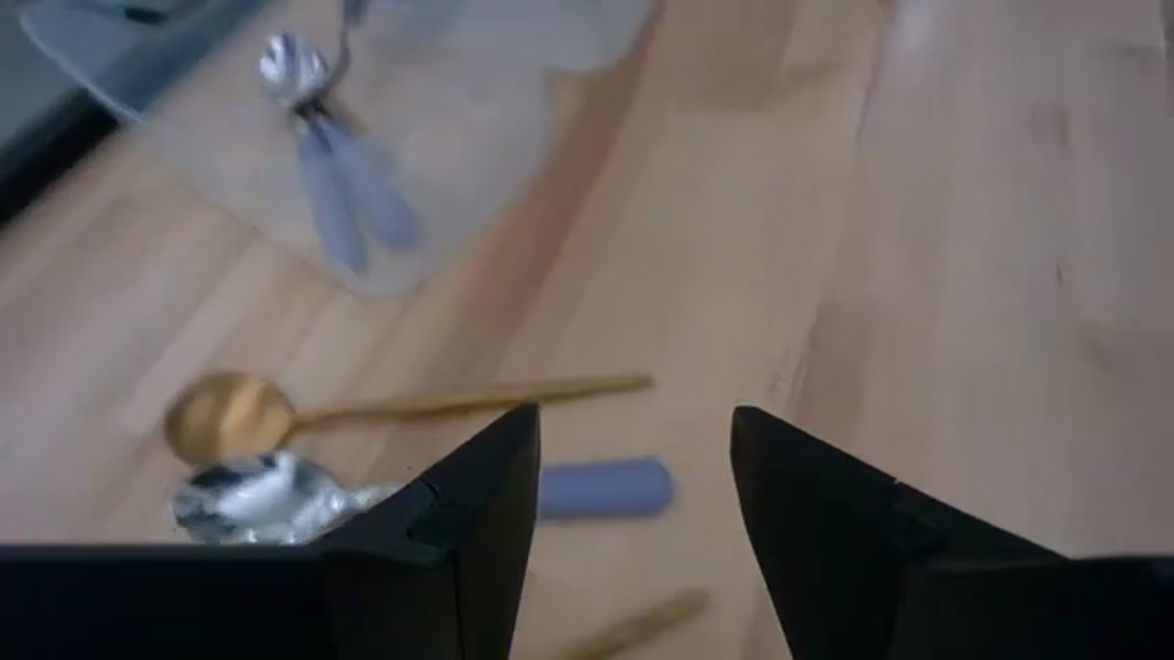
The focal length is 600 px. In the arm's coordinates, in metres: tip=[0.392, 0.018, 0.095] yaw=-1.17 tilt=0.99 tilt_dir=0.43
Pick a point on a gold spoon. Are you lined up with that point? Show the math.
Gold spoon: pixel (232, 413)
Spot straight below the gripper: (640, 582)
Offset right in the picture ≈ -0.145 m
Offset up in the picture ≈ 0.056 m
Picture right, in the arm's axes = (cos(yaw), sin(yaw)) = (cos(-1.17), sin(-1.17)) = (0.390, -0.921)
Picture up, in the arm's axes = (-sin(yaw), cos(yaw)) = (0.921, 0.390)
Move = offset right · picture right + offset up · picture up = -0.145 · (0.390, -0.921) + 0.056 · (0.921, 0.390) = (-0.005, 0.155) m
Target = tip + move = (0.392, 0.018) + (-0.005, 0.155) = (0.387, 0.173) m
Distance to move = √((-0.005)² + 0.155²) = 0.155 m
Lined up (within 0.02 m)? 0.155 ≥ 0.02, so no
